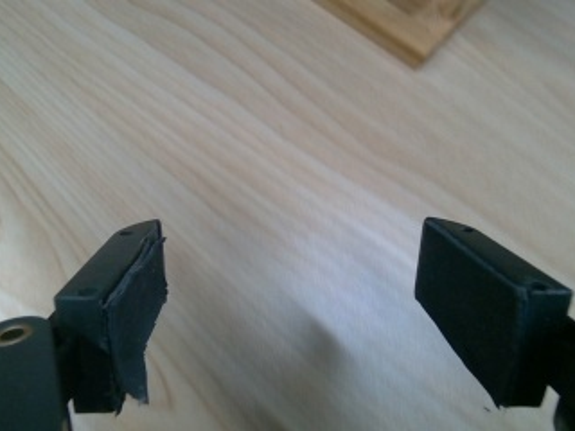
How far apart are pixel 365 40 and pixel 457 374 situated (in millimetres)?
159

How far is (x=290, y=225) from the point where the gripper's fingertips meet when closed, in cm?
3.4

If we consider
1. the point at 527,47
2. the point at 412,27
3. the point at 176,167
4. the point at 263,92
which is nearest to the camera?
the point at 176,167

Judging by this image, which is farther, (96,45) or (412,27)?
(412,27)

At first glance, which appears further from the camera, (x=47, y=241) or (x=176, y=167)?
(x=176, y=167)

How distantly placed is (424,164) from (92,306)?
15.0cm

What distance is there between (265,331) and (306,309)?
1.6 cm

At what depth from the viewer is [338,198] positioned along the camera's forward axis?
0.156 metres

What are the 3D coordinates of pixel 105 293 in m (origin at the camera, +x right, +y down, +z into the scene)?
(-0.030, 0.013, 0.062)

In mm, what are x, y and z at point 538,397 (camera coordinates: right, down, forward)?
(43, 32, 71)

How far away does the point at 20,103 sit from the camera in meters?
0.142

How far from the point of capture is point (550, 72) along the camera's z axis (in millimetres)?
222

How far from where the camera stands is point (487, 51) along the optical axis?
21.9 centimetres

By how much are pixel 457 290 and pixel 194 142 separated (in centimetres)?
10.9

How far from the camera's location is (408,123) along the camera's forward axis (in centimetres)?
18.3

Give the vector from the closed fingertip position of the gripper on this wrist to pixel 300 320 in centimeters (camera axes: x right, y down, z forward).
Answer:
(0.4, 2.9, 1.9)

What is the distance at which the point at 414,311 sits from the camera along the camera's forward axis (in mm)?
142

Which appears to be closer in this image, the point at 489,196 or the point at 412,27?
the point at 489,196

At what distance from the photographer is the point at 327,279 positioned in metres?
0.140

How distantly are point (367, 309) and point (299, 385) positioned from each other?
0.035 metres

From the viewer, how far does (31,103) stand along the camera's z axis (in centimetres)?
14.3

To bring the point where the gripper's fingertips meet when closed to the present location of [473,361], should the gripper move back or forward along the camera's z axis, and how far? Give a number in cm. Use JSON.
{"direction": "back", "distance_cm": 3.4}

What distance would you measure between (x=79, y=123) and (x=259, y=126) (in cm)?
7.0

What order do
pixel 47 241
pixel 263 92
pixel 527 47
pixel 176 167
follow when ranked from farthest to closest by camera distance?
pixel 527 47
pixel 263 92
pixel 176 167
pixel 47 241

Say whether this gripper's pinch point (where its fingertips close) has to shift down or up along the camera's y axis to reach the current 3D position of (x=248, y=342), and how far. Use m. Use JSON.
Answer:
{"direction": "down", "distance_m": 0.034}

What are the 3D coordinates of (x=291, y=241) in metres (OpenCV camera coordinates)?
(0.001, 0.010, 0.143)

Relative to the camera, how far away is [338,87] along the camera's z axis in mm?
183
